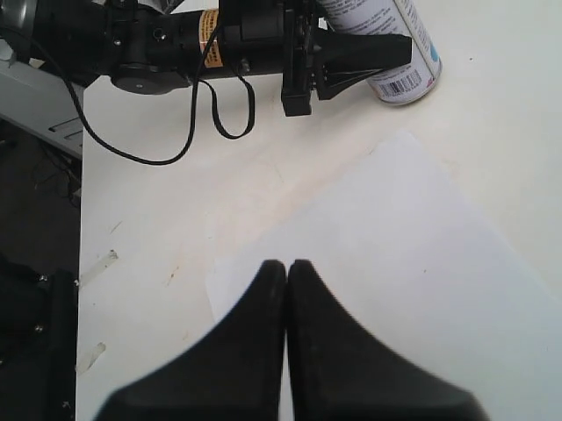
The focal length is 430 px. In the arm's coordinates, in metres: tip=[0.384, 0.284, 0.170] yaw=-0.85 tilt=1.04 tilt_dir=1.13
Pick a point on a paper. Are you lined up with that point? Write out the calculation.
Paper: at (407, 254)
Spot straight below the gripper: (455, 394)
Error right in the picture: about -0.016 m
Error up in the picture: about 0.091 m
Picture right, in the arm's axes = (cos(yaw), sin(yaw)) = (cos(-0.85), sin(-0.85)) = (0.660, -0.751)
Picture up, in the arm's axes = (-sin(yaw), cos(yaw)) = (0.751, 0.660)
Move = error right * picture right + error up * picture up = -0.016 * (0.660, -0.751) + 0.091 * (0.751, 0.660) = (0.058, 0.072) m
Goal = tip + move = (0.384, 0.284) + (0.058, 0.072) = (0.442, 0.356) m
Length of the move = sqrt(0.058^2 + 0.072^2) = 0.092 m
Lined up (within 0.02 m)? 0.092 >= 0.02, so no
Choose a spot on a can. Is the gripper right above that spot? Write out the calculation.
Can: at (400, 85)
Spot straight below the gripper: (455, 394)
Error right in the picture: about 0.006 m (as if seen from straight overhead; perspective puts the point's pixel left of the landing spot)
Error up in the picture: about 0.228 m
Picture right, in the arm's axes = (cos(yaw), sin(yaw)) = (cos(-0.85), sin(-0.85)) = (0.660, -0.751)
Picture up, in the arm's axes = (-sin(yaw), cos(yaw)) = (0.751, 0.660)
Move = error right * picture right + error up * picture up = 0.006 * (0.660, -0.751) + 0.228 * (0.751, 0.660) = (0.175, 0.146) m
Goal = tip + move = (0.384, 0.284) + (0.175, 0.146) = (0.559, 0.430) m
Length of the move = sqrt(0.175^2 + 0.146^2) = 0.228 m
Lined up (within 0.02 m)? 0.228 >= 0.02, so no
